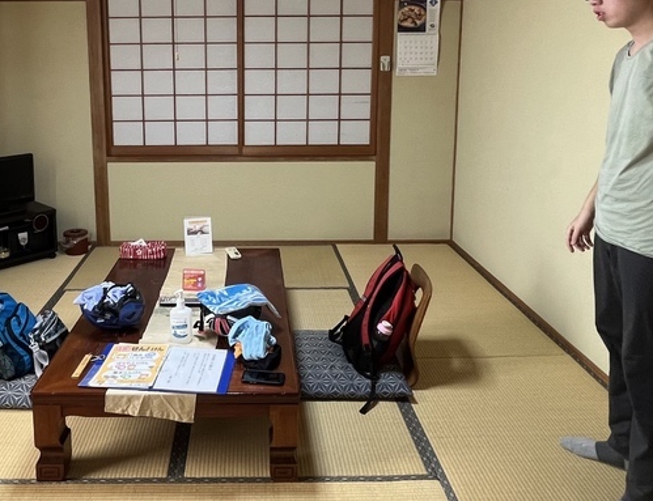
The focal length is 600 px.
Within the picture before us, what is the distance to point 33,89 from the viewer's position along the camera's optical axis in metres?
4.07

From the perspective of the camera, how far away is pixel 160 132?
4.42 meters

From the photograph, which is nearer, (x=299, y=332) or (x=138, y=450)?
(x=138, y=450)

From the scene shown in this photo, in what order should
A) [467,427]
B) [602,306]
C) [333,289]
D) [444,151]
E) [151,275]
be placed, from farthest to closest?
1. [444,151]
2. [333,289]
3. [151,275]
4. [467,427]
5. [602,306]

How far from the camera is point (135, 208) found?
4478mm

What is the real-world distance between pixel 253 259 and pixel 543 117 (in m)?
1.72

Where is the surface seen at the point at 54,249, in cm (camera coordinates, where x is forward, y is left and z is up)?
(414, 199, 1)

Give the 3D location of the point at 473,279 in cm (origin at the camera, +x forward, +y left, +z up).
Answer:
(417, -91, -15)

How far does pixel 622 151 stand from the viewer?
6.27 feet

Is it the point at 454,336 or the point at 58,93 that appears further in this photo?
the point at 58,93

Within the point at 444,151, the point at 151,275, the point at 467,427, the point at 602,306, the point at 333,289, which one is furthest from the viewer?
the point at 444,151

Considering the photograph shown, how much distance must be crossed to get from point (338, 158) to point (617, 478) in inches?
110

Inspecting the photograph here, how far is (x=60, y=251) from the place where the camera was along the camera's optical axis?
4.23 meters

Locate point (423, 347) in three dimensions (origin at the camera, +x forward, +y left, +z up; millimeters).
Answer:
(3203, -448, -450)

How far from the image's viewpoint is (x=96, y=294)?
249 cm

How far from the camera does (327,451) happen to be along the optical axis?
2.35 m

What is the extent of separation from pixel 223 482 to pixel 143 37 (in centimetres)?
328

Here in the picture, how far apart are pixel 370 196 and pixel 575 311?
1897 millimetres

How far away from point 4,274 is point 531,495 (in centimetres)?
325

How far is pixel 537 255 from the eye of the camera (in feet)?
11.5

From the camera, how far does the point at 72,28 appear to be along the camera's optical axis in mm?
3982

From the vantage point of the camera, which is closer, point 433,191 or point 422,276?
point 422,276

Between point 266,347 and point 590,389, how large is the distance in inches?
58.4
